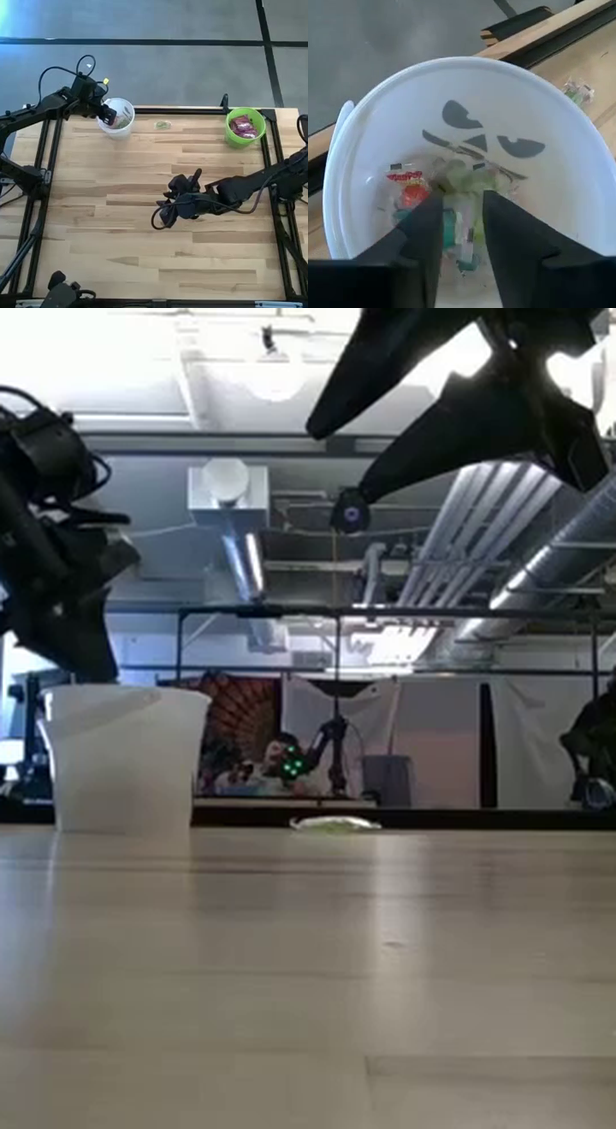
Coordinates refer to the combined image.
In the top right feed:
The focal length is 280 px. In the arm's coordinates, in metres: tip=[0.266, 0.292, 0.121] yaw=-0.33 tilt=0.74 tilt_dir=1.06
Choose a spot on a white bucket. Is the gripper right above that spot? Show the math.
White bucket: pixel (477, 162)
Where the gripper would land: (428, 236)
Gap right in the image ≈ 0.036 m
Gap up in the image ≈ 0.056 m
Image right, in the arm's axes = (cos(yaw), sin(yaw)) = (cos(-0.33), sin(-0.33)) = (0.946, -0.324)
Image up, in the arm's axes = (-sin(yaw), cos(yaw)) = (0.324, 0.946)
Move = gap right × image right + gap up × image up = 0.036 × (0.946, -0.324) + 0.056 × (0.324, 0.946) = (0.052, 0.041) m
New position = tip + move = (0.266, 0.292) + (0.052, 0.041) = (0.318, 0.333) m
Length of the move = √(0.052² + 0.041²) = 0.066 m
Lined up (within 0.02 m)? 0.066 ≥ 0.02, so no
